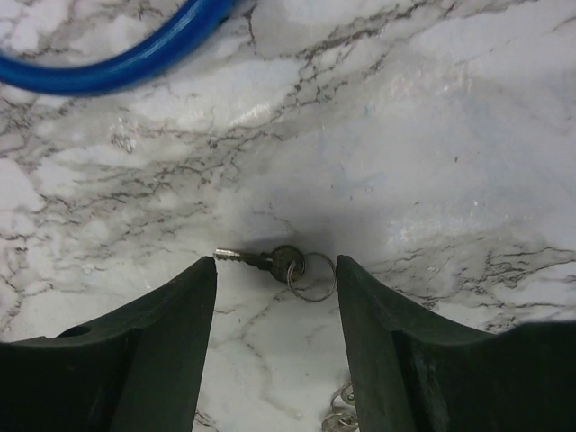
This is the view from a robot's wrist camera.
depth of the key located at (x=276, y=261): 16.8 centimetres.
